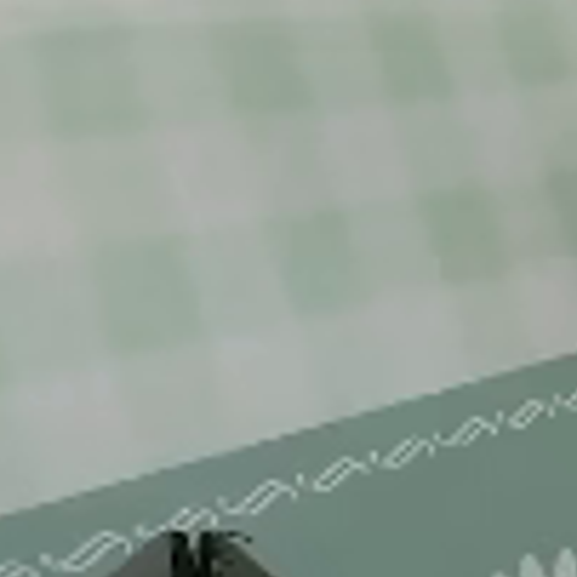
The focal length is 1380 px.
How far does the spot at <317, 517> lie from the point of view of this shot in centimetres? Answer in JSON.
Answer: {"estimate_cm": 48.1}
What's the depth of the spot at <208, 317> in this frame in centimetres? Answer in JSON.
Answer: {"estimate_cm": 47.9}
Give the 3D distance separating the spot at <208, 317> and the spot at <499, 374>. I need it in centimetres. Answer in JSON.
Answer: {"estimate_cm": 13.9}
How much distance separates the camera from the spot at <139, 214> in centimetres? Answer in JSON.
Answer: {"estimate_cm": 47.5}
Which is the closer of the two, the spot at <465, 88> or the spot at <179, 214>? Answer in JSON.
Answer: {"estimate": "spot at <179, 214>"}
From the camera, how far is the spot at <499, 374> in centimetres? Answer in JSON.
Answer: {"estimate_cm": 55.7}
